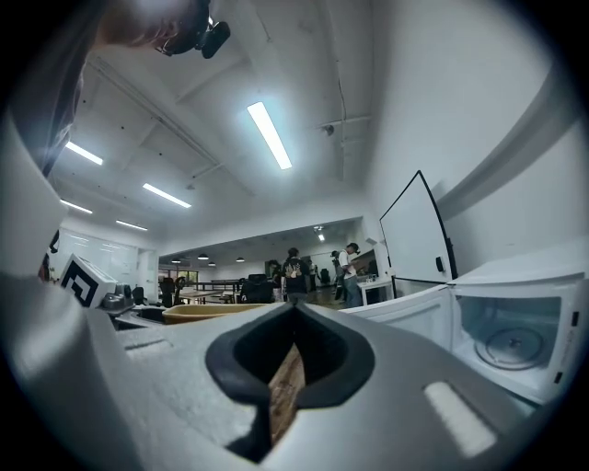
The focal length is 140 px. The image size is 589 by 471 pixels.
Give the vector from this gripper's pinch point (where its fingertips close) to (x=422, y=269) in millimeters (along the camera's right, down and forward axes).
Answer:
(1204, 296, 916)

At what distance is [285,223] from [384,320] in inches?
129.27

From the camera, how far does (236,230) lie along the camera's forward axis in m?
3.814

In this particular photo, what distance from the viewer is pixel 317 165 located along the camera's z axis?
293.0 centimetres

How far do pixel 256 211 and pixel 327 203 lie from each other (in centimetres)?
193.6

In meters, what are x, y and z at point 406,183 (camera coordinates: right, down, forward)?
(1.308, -0.589, 1.347)

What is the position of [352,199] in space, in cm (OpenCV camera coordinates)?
(134.8, -81.8, 317.0)

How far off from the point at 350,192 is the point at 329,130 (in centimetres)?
180.5

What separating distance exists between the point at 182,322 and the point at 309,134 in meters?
2.752

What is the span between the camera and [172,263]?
15.768 ft

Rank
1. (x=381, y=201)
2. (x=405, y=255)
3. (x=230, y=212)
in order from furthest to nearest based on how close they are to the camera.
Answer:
1. (x=230, y=212)
2. (x=381, y=201)
3. (x=405, y=255)

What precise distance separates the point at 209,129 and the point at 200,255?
15.224ft

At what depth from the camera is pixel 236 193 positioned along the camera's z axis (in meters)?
3.929

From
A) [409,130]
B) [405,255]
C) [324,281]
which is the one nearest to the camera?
[409,130]

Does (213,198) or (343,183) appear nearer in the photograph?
(343,183)

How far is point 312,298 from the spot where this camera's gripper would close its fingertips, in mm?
5569

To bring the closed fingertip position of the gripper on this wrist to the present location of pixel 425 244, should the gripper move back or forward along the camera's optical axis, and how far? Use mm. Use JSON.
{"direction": "forward", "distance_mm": 857}

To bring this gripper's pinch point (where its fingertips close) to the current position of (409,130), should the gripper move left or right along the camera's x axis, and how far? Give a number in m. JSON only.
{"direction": "right", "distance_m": 1.146}

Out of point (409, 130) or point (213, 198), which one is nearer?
point (409, 130)

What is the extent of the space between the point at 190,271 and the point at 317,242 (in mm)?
5483

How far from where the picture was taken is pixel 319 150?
250.3cm

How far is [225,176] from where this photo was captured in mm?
3148

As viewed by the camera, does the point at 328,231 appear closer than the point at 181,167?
No

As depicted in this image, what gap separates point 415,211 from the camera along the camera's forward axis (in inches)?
41.65

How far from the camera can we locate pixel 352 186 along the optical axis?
10.613 feet

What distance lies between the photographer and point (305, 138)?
7.278 ft

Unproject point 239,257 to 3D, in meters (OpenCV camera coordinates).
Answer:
(-2.186, 0.936, 5.153)
